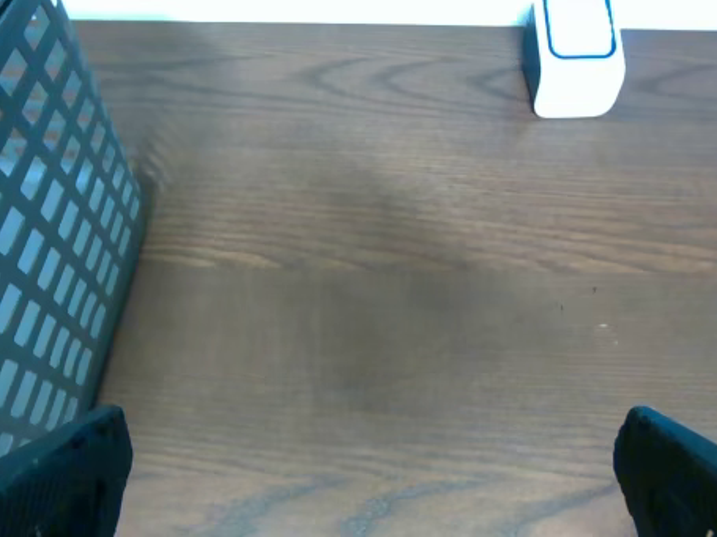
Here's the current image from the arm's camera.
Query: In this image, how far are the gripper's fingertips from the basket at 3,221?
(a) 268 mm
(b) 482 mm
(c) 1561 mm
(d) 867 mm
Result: (a) 268 mm
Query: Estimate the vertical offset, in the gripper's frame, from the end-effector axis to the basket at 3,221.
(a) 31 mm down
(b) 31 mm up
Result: (a) 31 mm down
